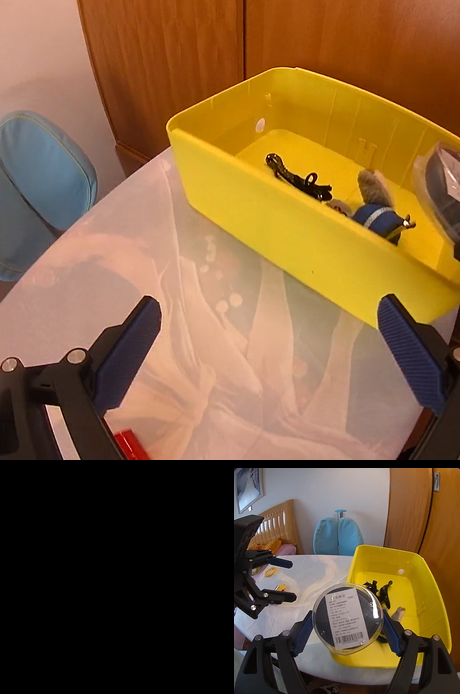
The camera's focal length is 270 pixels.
<question>Out of the wooden wardrobe at column 360, row 21 and the bin at column 293, row 225, which one is the farther away?</question>
<answer>It would be the wooden wardrobe.</answer>
<question>Could you estimate how far point column 183, row 285 is from the camera? Report lengths in centimetres. Round it.</question>
<answer>It's roughly 29 cm from the lens.</answer>
<question>How much farther off is point column 145, row 5 than point column 296, row 382? Report lengths in centimetres. Round it.</question>
<answer>Roughly 26 cm.</answer>
<question>hey which is further back, point column 191, row 392 or point column 401, row 275</question>
<answer>Point column 191, row 392 is the more distant one.</answer>
